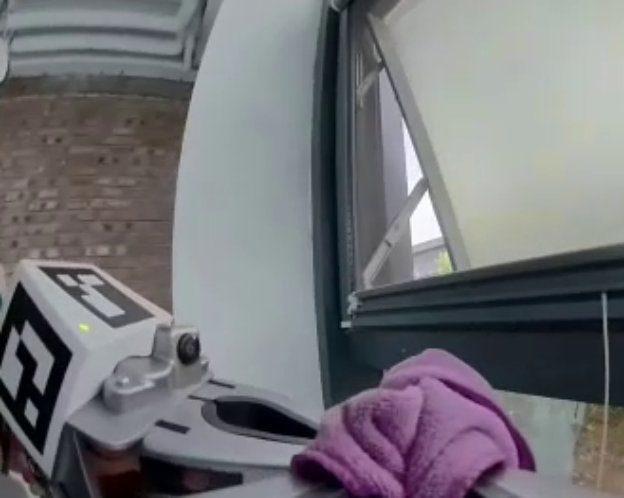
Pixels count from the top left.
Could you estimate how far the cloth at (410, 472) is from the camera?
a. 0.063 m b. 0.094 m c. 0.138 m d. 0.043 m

a

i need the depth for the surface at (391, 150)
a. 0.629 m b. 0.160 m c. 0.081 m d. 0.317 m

a

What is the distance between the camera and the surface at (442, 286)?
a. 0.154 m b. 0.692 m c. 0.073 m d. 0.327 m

d

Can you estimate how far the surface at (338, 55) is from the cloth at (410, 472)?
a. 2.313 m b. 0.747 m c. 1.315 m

b

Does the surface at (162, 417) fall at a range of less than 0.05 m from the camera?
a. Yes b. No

b

